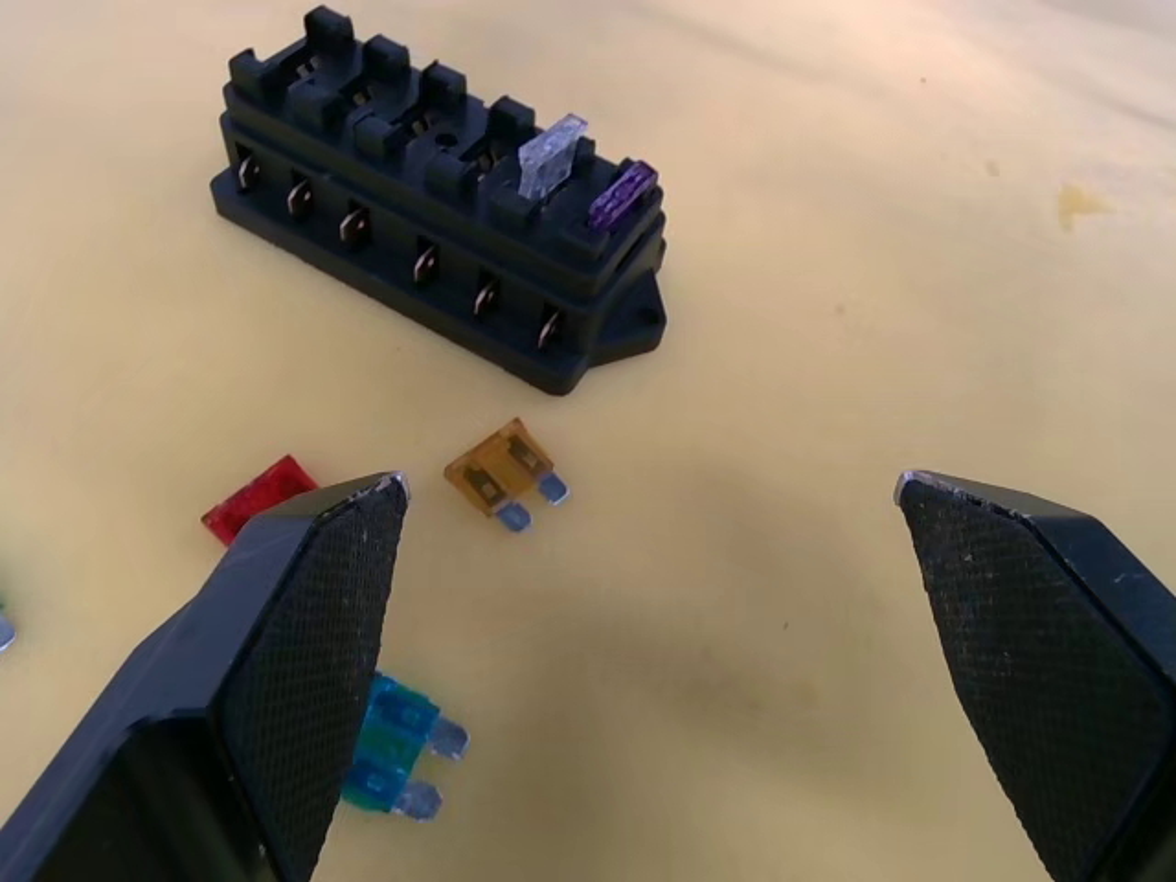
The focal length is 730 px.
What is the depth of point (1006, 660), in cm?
7.8
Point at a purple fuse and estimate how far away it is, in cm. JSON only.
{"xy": [610, 206], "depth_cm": 13.7}
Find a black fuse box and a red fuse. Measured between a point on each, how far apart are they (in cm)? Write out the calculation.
Black fuse box: at (370, 166), depth: about 14.6 cm
Red fuse: at (283, 478), depth: about 13.2 cm
Difference across the image: about 6.3 cm
Depth difference = 14.6 - 13.2 = 1.4 cm
Total distance = sqrt(difference across the image^2 + depth difference^2) = sqrt(6.3^2 + 1.4^2) = 6.5 cm
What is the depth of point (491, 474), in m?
0.142
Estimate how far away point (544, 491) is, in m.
0.143
